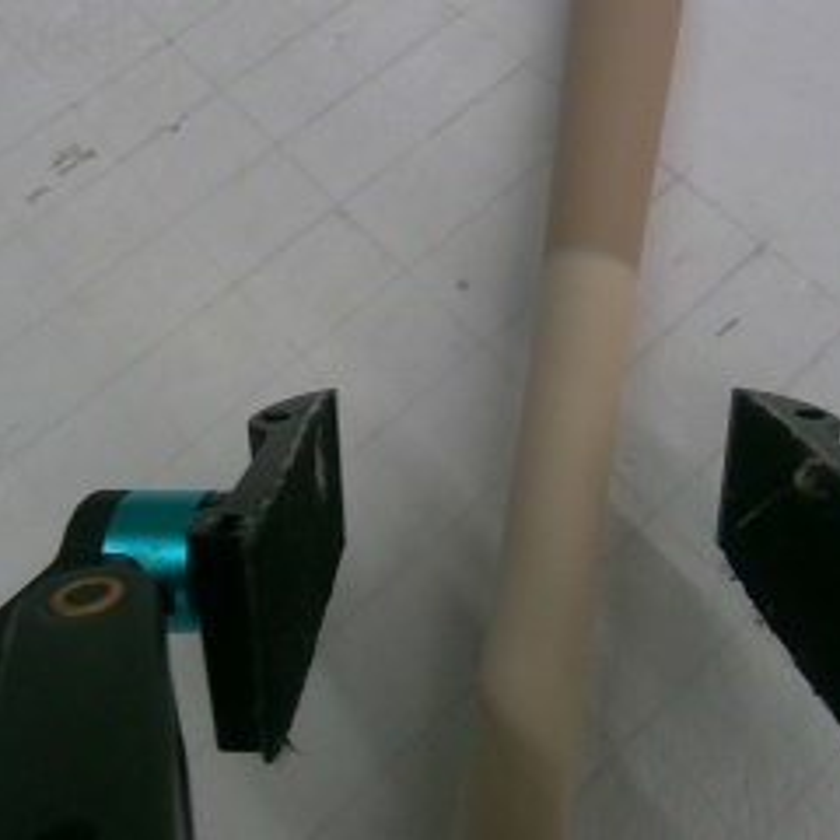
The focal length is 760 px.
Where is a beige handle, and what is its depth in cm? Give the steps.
Pixel: (572, 456)
Edge pixels: (522, 413), (616, 425)
Size in the image = √((616 − 522)² + (425 − 413)²) = 95 px
Actual size ≈ 1.4 cm
Depth = focal length × actual size ÷ size in the image = 760 × 1.4 ÷ 95 = 11.2 cm
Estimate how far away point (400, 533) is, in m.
0.117
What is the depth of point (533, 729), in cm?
8.3
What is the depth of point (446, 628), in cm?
11.1
